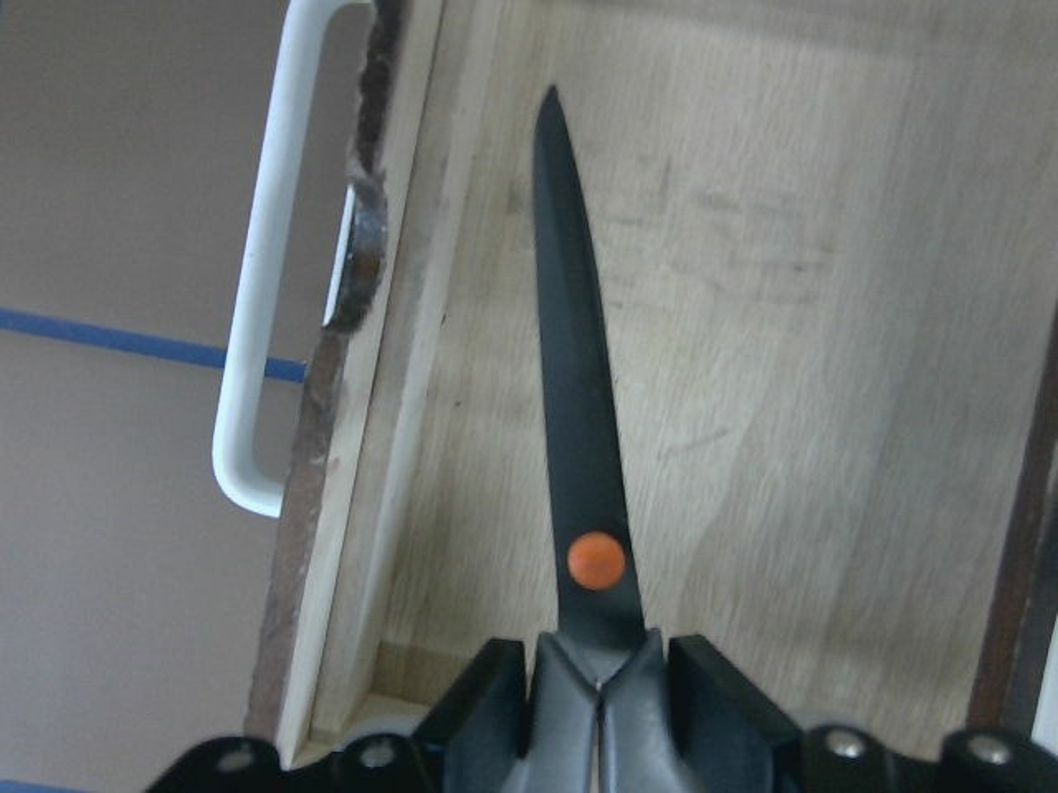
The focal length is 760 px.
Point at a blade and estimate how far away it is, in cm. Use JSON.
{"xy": [604, 618], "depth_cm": 14.2}
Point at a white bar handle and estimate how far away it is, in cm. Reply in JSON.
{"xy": [258, 494], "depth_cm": 23.8}
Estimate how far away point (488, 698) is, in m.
0.13
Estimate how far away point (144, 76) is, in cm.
35.7
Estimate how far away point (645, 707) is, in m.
0.14
